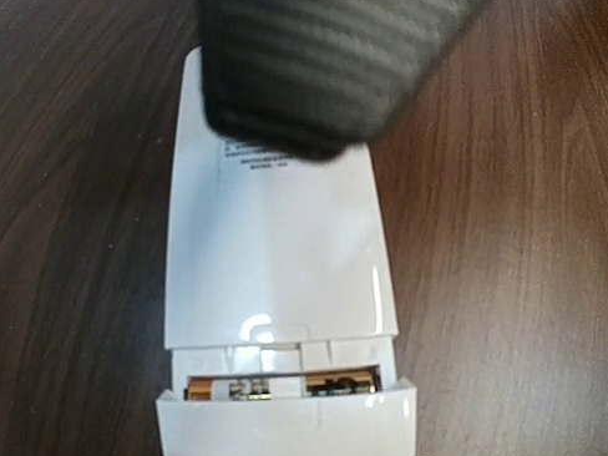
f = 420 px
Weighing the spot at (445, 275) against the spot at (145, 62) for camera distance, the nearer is the spot at (445, 275).
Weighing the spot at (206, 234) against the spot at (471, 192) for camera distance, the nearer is the spot at (206, 234).
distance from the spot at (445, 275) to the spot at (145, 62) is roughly 13.7 centimeters
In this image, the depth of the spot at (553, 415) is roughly 9.7 centimeters.
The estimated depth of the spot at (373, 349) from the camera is 9.1 centimeters.
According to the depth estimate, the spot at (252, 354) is 9.0 centimeters from the camera.
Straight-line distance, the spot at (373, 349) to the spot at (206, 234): 4.8 centimeters.
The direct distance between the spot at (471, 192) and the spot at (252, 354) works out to 8.6 centimeters.
